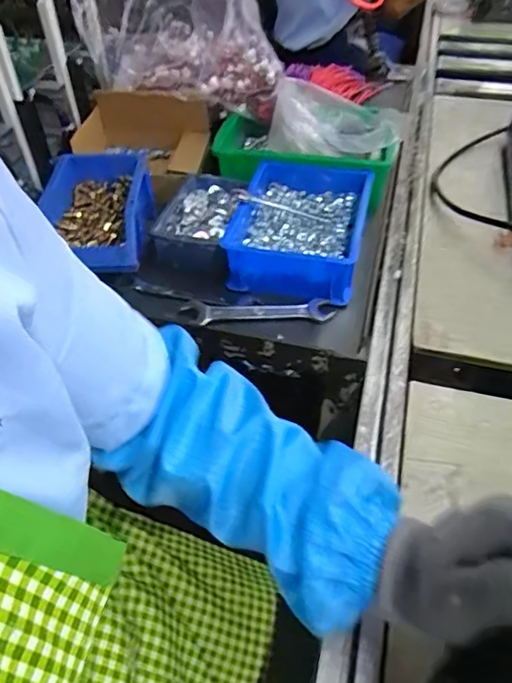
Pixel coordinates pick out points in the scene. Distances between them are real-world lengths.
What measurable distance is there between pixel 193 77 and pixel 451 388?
588mm

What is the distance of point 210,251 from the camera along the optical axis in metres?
0.564

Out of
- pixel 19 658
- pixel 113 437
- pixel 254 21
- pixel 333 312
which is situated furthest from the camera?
pixel 254 21

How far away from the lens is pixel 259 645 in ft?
1.514

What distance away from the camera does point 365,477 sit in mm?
313

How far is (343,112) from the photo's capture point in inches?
28.55

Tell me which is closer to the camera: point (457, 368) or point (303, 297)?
point (457, 368)

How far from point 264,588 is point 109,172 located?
1.772 ft

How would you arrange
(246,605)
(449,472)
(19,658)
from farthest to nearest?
(246,605), (449,472), (19,658)

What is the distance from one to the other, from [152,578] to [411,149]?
0.752 m

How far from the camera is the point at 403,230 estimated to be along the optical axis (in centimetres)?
68.1

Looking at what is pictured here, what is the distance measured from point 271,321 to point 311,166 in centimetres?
23.9

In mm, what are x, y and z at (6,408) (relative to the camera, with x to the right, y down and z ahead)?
(-105, 28, 209)

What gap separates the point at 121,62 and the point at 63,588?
2.578 feet

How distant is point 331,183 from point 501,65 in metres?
0.774

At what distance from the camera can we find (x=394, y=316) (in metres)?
0.574

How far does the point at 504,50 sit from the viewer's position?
1.175 m

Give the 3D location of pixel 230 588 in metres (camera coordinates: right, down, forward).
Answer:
(-0.025, 0.239, 0.485)

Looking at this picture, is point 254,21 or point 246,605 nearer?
point 246,605

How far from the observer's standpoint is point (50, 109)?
2.302 feet

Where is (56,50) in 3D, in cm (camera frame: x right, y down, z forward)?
(-27.6, -40.4, 69.3)

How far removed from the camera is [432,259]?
24.41 inches

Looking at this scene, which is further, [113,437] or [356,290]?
[356,290]
